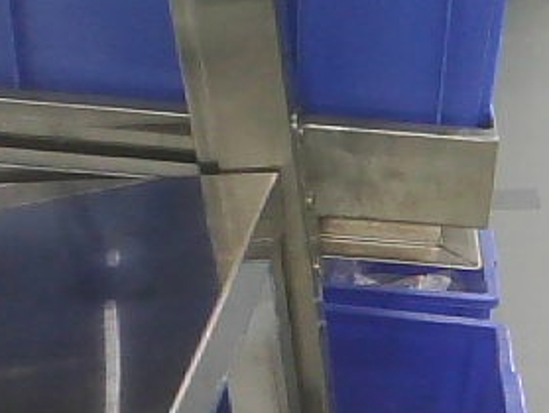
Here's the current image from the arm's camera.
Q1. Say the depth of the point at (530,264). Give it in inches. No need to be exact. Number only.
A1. 93

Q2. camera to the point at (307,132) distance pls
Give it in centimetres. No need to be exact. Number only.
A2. 66

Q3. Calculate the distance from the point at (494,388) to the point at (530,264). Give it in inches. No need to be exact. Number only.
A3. 47

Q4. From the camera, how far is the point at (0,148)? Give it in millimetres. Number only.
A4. 665

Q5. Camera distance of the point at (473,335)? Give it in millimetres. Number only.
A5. 1245

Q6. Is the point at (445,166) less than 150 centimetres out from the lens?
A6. Yes

